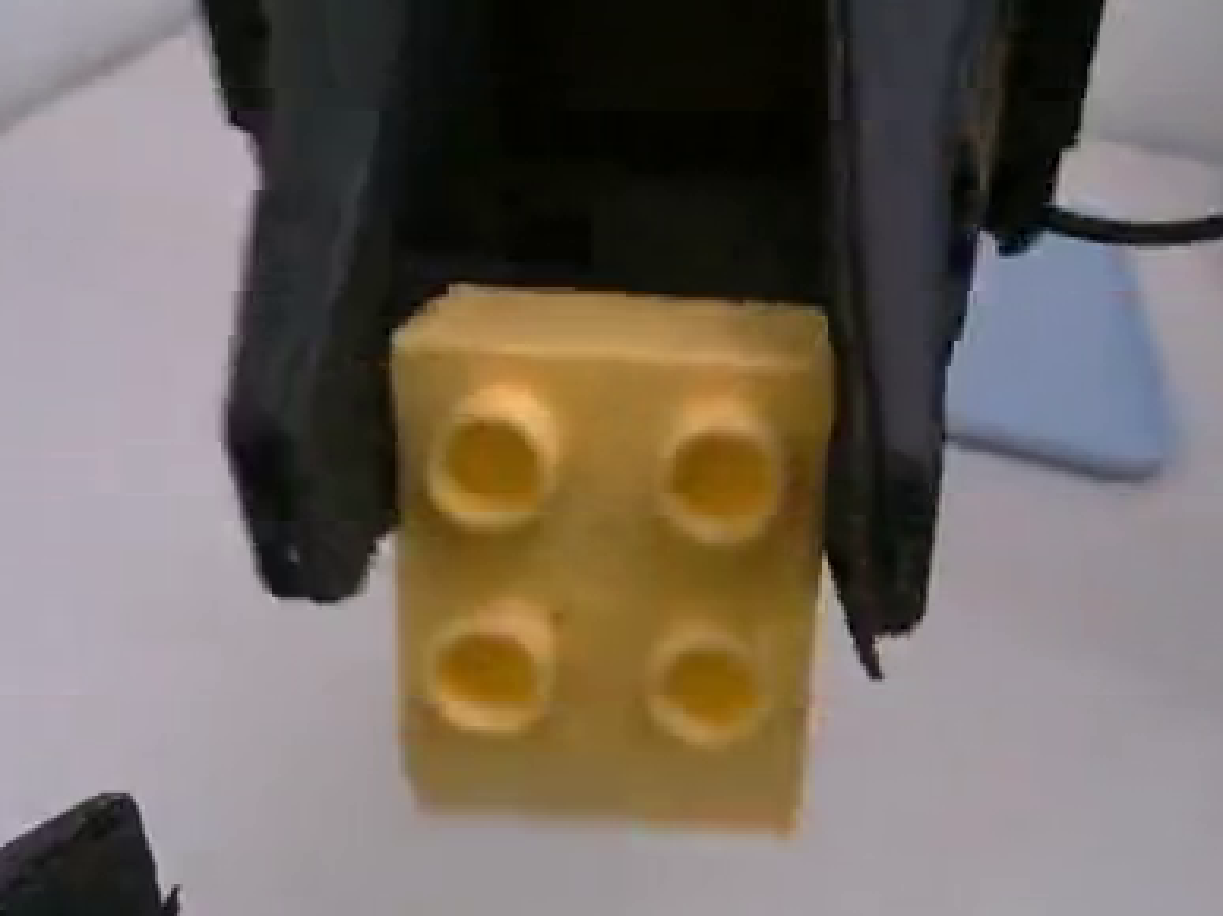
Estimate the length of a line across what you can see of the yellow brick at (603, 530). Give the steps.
True size ≈ 3.9 cm
Endpoints: (585, 815), (618, 295)
Apparent size = √((618 − 585)² + (815 − 295)²) = 521 px
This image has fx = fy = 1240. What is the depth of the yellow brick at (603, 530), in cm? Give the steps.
Depth = focal length × true size ÷ apparent size = 1240 × 3.9 ÷ 521 = 9.3 cm
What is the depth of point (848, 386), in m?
0.08
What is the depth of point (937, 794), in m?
0.37
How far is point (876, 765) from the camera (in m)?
0.38
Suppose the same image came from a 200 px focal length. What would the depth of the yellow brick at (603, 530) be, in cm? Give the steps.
Depth = focal length × true size ÷ apparent size = 200 × 3.9 ÷ 521 = 1.5 cm
